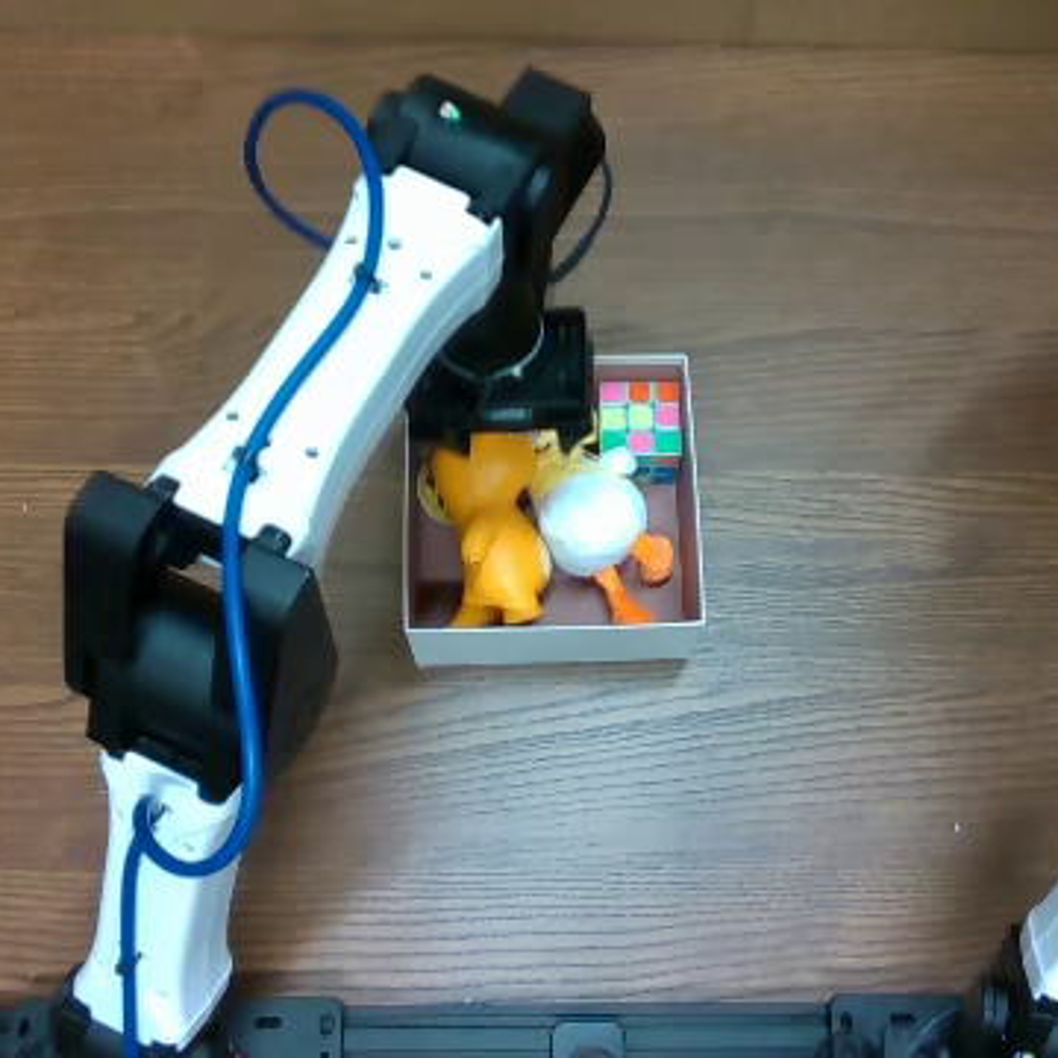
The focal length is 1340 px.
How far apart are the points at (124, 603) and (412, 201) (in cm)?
20.1
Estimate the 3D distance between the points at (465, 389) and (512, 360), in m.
0.037
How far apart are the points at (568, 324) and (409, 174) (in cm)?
19.9
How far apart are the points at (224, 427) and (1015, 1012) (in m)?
0.513
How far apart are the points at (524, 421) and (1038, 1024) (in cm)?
41.2
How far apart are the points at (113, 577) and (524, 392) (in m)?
0.290
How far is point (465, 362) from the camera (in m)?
0.699
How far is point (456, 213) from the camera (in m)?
0.557
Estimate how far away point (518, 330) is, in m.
0.686
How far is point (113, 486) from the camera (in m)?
0.491
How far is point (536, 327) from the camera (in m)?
0.706
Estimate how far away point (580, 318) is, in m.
0.749
